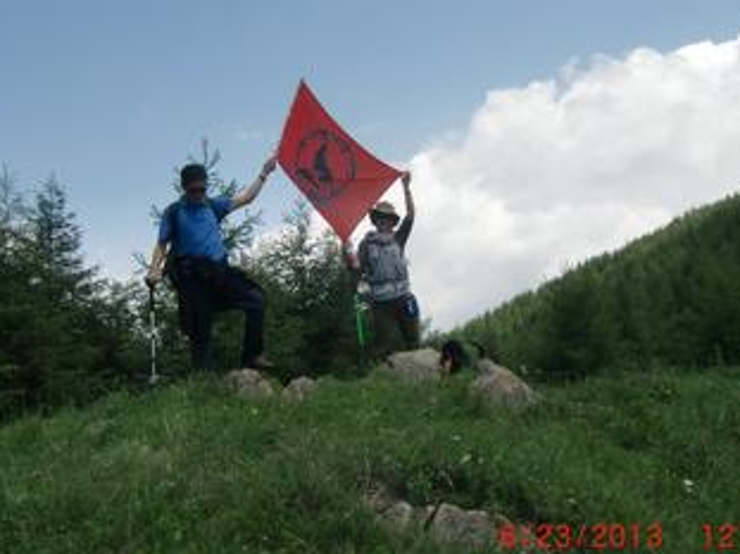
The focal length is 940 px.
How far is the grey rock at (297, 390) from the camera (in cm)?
825.8
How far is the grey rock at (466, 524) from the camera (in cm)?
495.7
